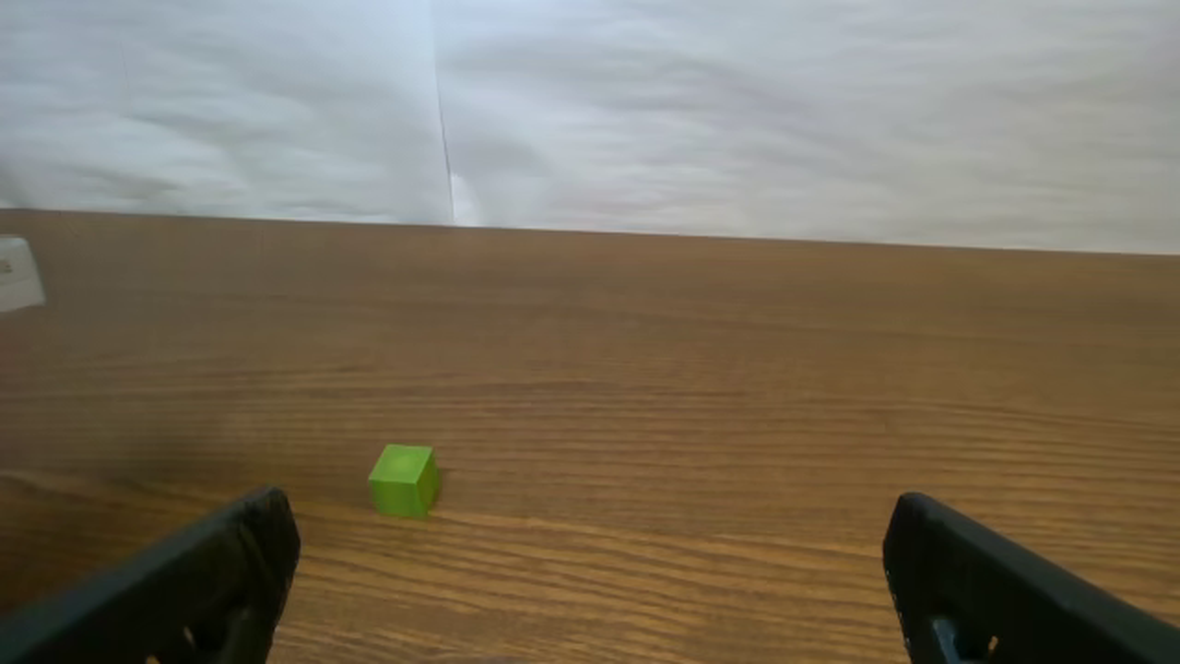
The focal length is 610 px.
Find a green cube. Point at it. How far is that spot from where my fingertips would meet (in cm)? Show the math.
Where the fingertips would meet: at (589, 524), depth ≈ 9.9 cm
Green cube: at (402, 478), depth ≈ 30.4 cm
Ahead = object depth - fingertip depth = 30.4 - 9.9 = 20.5 cm
Right of the fingertips ≈ -9.3 cm
Down from the fingertips ≈ 4.0 cm
Total distance = √(ahead² + right² + down²) = √(20.5² + (-9.3)² + 4.0²) = 22.9 cm
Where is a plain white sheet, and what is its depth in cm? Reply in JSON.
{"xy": [214, 107], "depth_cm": 62.8}
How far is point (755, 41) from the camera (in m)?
0.53
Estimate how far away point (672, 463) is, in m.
0.35
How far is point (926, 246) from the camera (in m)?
0.61
